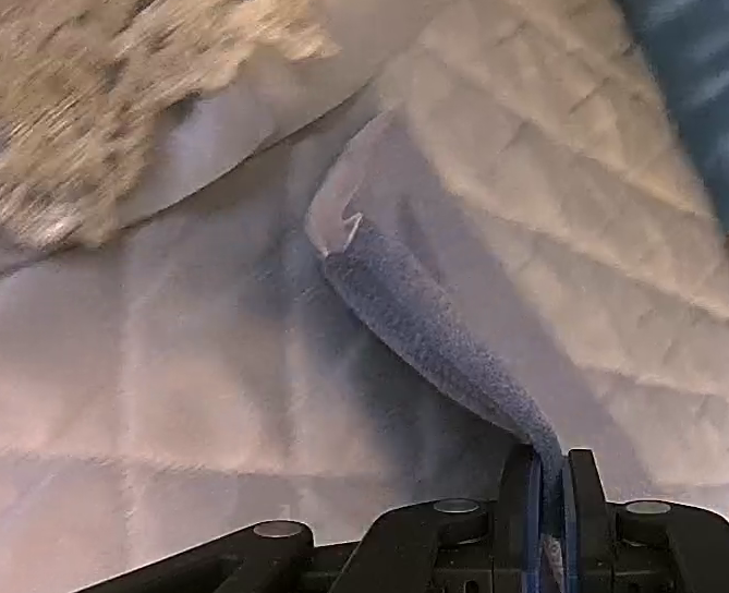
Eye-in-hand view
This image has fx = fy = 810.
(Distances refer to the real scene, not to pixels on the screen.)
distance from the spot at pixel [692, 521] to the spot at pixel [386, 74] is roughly 0.169 metres
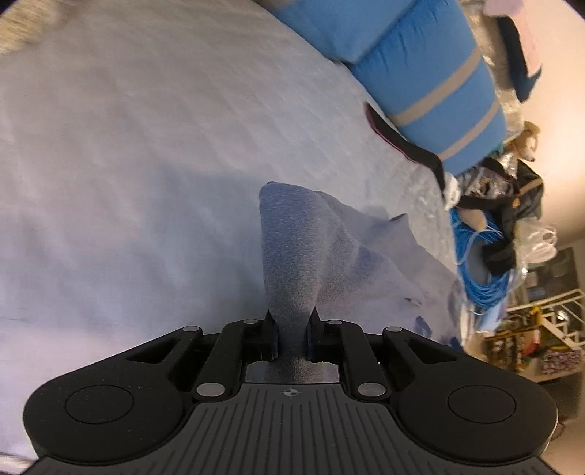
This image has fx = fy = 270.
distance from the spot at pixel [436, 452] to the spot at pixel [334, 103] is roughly 0.399 metres
